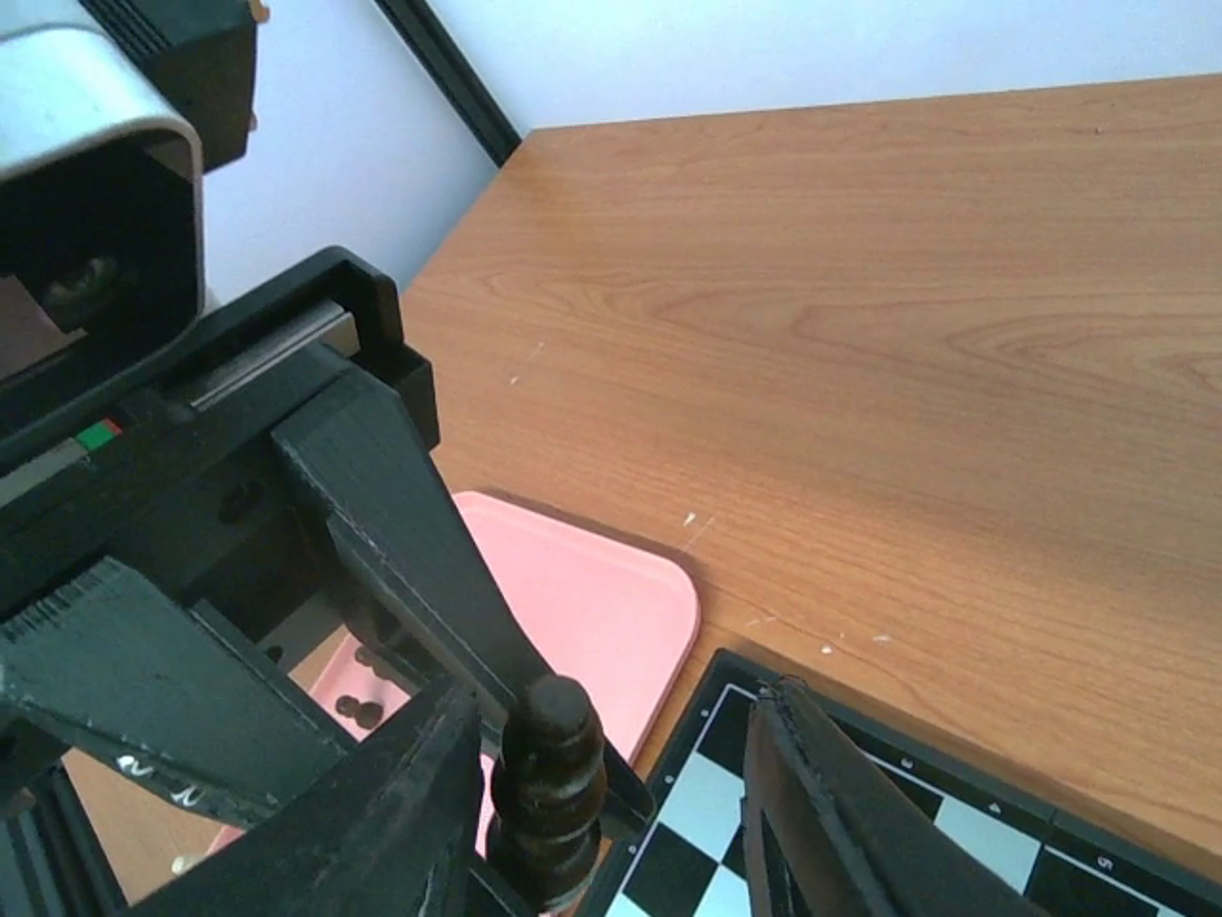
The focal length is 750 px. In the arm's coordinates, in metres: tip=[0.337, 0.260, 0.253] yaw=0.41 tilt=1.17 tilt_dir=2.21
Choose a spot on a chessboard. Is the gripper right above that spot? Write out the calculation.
Chessboard: at (1072, 868)
Where the gripper would land: (620, 722)
Error right in the image ≈ 0.045 m
Error up in the image ≈ 0.013 m (measured parallel to the ground, though from here the point appears below the landing spot)
Image right, in the arm's axes = (cos(yaw), sin(yaw)) = (cos(0.41), sin(0.41)) = (0.917, 0.399)
Image up, in the arm's axes = (-sin(yaw), cos(yaw)) = (-0.399, 0.917)
Move = error right × image right + error up × image up = 0.045 × (0.917, 0.399) + 0.013 × (-0.399, 0.917) = (0.036, 0.030) m
Target = tip + move = (0.337, 0.260) + (0.036, 0.030) = (0.373, 0.290) m
Length of the move = √(0.036² + 0.030²) = 0.047 m
Lined up (within 0.02 m)? 0.047 ≥ 0.02, so no
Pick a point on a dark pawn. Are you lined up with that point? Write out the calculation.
Dark pawn: at (548, 774)
Where the gripper would land: (620, 722)
Error right in the image ≈ -0.005 m
Error up in the image ≈ -0.007 m
Image right, in the arm's axes = (cos(yaw), sin(yaw)) = (cos(0.41), sin(0.41)) = (0.917, 0.399)
Image up, in the arm's axes = (-sin(yaw), cos(yaw)) = (-0.399, 0.917)
Move = error right × image right + error up × image up = -0.005 × (0.917, 0.399) + (-0.007) × (-0.399, 0.917) = (-0.002, -0.008) m
Target = tip + move = (0.337, 0.260) + (-0.002, -0.008) = (0.335, 0.252) m
Length of the move = √((-0.002)² + (-0.008)²) = 0.008 m
Lined up (within 0.02 m)? 0.008 < 0.02, so yes
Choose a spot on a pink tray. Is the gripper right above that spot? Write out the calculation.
Pink tray: at (608, 610)
Where the gripper would land: (620, 722)
Error right in the image ≈ -0.134 m
Error up in the image ≈ 0.149 m
Image right, in the arm's axes = (cos(yaw), sin(yaw)) = (cos(0.41), sin(0.41)) = (0.917, 0.399)
Image up, in the arm's axes = (-sin(yaw), cos(yaw)) = (-0.399, 0.917)
Move = error right × image right + error up × image up = -0.134 × (0.917, 0.399) + 0.149 × (-0.399, 0.917) = (-0.182, 0.083) m
Target = tip + move = (0.337, 0.260) + (-0.182, 0.083) = (0.155, 0.343) m
Length of the move = √((-0.182)² + 0.083²) = 0.200 m
Lined up (within 0.02 m)? 0.200 ≥ 0.02, so no
